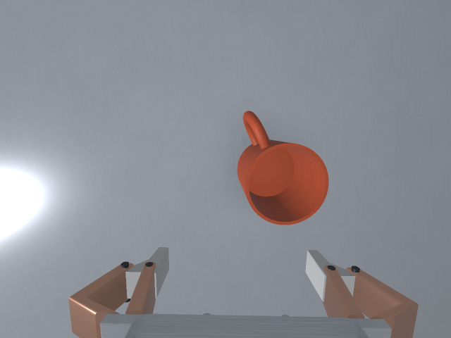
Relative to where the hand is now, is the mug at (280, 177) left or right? right
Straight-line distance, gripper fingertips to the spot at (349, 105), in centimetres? 22.4cm
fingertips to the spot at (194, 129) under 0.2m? yes
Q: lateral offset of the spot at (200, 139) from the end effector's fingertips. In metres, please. left by 0.040m
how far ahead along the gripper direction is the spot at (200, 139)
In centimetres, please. 11.7cm
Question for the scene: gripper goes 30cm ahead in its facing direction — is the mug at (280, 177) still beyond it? no
